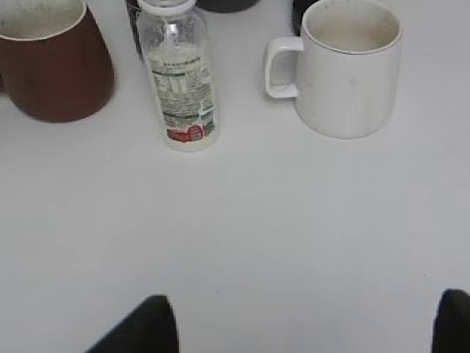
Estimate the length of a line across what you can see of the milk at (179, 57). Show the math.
True span ≈ 4.8 cm
Edge pixels: (144, 64), (210, 51)
Apparent span = sqrt((210 - 144)^2 + (64 - 51)^2) = 67 px
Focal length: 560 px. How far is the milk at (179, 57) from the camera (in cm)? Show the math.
Depth = focal length * true span / apparent span = 560 * 4.8 / 67 = 40.1 cm
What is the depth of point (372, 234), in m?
0.423
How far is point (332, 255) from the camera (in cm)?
41.1
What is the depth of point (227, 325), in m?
0.374
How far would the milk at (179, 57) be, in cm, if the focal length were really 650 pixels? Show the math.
Depth = focal length * true span / apparent span = 650 * 4.8 / 67 = 46.6 cm
